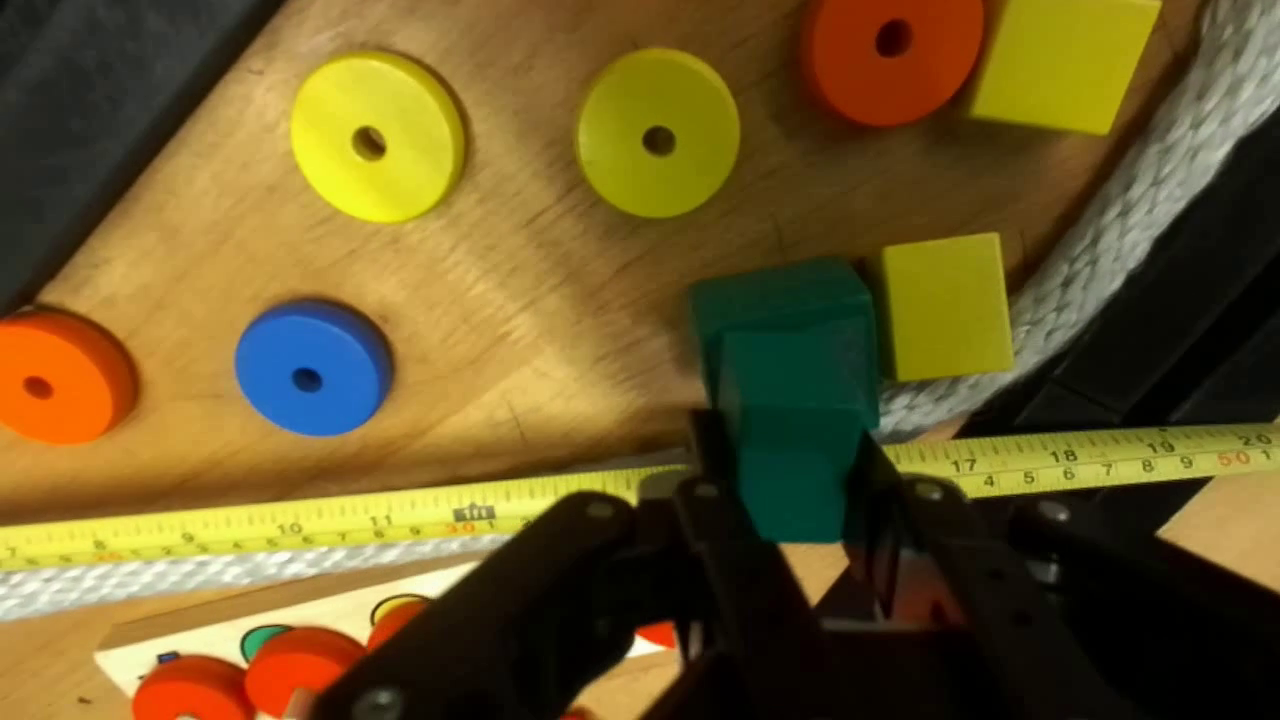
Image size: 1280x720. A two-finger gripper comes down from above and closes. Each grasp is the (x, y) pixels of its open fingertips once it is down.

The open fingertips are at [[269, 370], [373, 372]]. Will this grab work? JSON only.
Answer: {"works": false, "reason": "too_narrow"}

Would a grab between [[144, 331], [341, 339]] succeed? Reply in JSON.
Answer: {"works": false, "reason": "finger_hits_object"}

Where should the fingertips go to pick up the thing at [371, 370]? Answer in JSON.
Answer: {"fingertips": [[213, 296], [415, 423]]}

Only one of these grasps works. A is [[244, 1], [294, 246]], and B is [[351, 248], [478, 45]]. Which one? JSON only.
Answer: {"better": "B", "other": "slips"}

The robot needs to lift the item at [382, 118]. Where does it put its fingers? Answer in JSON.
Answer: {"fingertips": [[264, 137], [503, 131]]}

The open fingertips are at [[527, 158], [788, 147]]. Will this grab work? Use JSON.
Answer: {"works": true}

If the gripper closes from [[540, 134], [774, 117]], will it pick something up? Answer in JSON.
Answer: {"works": true}

